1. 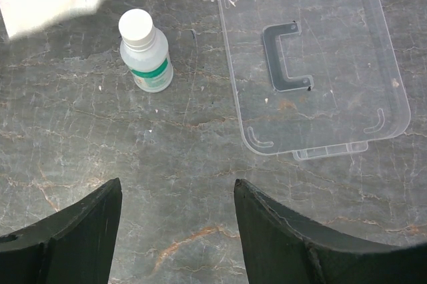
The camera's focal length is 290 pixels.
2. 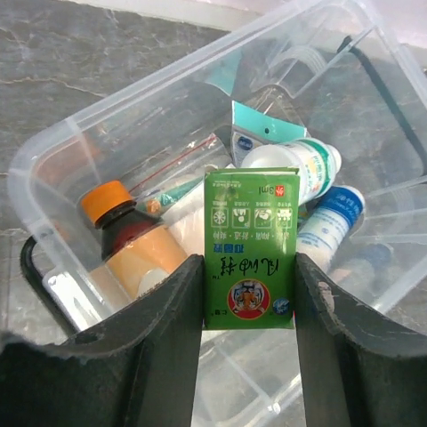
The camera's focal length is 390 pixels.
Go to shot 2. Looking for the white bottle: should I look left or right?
Right
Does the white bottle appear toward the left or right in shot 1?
Left
